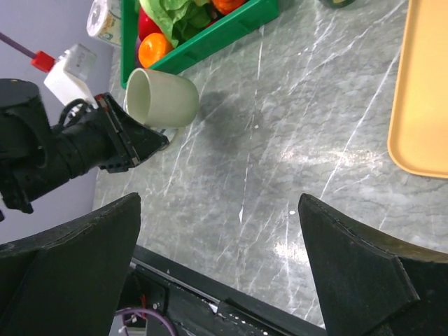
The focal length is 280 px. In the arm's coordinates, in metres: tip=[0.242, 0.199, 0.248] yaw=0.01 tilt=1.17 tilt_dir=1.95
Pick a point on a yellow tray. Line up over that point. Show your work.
Yellow tray: at (417, 141)
Spot straight below the gripper: (356, 205)
Gap right in the image ≈ 0.068 m
Gap up in the image ≈ 0.067 m
Image right, in the arm's axes = (cos(yaw), sin(yaw)) = (cos(0.01), sin(0.01)) = (1.000, 0.010)
Image up, in the arm's axes = (-sin(yaw), cos(yaw)) = (-0.010, 1.000)
Move = gap right × image right + gap up × image up = 0.068 × (1.000, 0.010) + 0.067 × (-0.010, 1.000) = (0.067, 0.068) m
Goal = tip + move = (0.242, 0.199) + (0.067, 0.068) = (0.309, 0.267) m
Distance to move = √(0.067² + 0.068²) = 0.095 m
Lined up already (within 0.02 m)? 0.095 ≥ 0.02, so no
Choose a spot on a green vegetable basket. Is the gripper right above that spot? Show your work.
Green vegetable basket: at (255, 13)
Spot straight below the gripper: (356, 205)
Gap right in the image ≈ -0.109 m
Gap up in the image ≈ 0.283 m
Image right, in the arm's axes = (cos(yaw), sin(yaw)) = (cos(0.01), sin(0.01)) = (1.000, 0.010)
Image up, in the arm's axes = (-sin(yaw), cos(yaw)) = (-0.010, 1.000)
Move = gap right × image right + gap up × image up = -0.109 × (1.000, 0.010) + 0.283 × (-0.010, 1.000) = (-0.112, 0.282) m
Goal = tip + move = (0.242, 0.199) + (-0.112, 0.282) = (0.130, 0.481) m
Distance to move = √((-0.112)² + 0.282²) = 0.303 m
Lined up (within 0.02 m)? 0.303 ≥ 0.02, so no
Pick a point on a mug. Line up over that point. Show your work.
Mug: at (162, 101)
Spot straight below the gripper: (356, 205)
Gap right in the image ≈ -0.215 m
Gap up in the image ≈ 0.148 m
Image right, in the arm's axes = (cos(yaw), sin(yaw)) = (cos(0.01), sin(0.01)) = (1.000, 0.010)
Image up, in the arm's axes = (-sin(yaw), cos(yaw)) = (-0.010, 1.000)
Move = gap right × image right + gap up × image up = -0.215 × (1.000, 0.010) + 0.148 × (-0.010, 1.000) = (-0.216, 0.146) m
Goal = tip + move = (0.242, 0.199) + (-0.216, 0.146) = (0.026, 0.345) m
Distance to move = √((-0.216)² + 0.146²) = 0.261 m
Lined up already (within 0.02 m)? 0.261 ≥ 0.02, so no
